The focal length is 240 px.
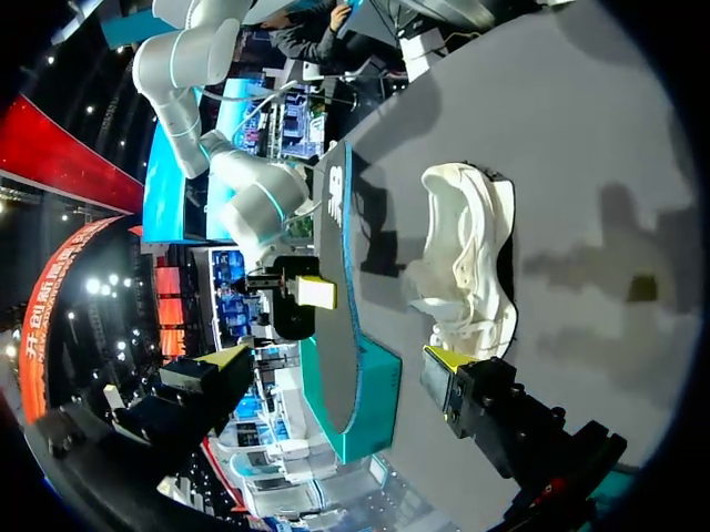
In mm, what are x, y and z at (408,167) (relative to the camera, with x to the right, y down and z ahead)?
(124, -196, 434)

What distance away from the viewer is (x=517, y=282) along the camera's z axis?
0.808ft

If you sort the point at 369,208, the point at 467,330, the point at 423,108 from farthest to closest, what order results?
the point at 369,208, the point at 423,108, the point at 467,330

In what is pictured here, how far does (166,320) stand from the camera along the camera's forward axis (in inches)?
185.07

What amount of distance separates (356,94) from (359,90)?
101mm

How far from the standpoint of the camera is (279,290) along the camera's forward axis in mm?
281

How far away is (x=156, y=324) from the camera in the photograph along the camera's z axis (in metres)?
4.539

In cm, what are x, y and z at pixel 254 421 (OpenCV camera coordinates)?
(-222.7, 377.6, 442.5)

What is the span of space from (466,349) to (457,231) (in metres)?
0.158

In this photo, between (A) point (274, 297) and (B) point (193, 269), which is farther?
(B) point (193, 269)

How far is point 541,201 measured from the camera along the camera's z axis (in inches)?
8.05

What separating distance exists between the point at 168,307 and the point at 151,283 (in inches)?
30.99

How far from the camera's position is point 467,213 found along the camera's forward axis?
11.13 inches

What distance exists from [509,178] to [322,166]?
30.12 inches

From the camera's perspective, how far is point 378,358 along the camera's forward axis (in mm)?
488

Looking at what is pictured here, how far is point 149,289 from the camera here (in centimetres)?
444.4

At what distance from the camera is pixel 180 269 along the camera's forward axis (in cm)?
488.4

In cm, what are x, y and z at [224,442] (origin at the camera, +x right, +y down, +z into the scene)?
(-273.7, 397.7, 358.4)

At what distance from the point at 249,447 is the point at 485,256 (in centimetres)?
564.3

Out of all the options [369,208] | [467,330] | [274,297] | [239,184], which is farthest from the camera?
[369,208]

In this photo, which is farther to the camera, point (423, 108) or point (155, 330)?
point (155, 330)

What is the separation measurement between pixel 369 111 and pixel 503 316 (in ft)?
7.227

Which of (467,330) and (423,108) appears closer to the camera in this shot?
(467,330)
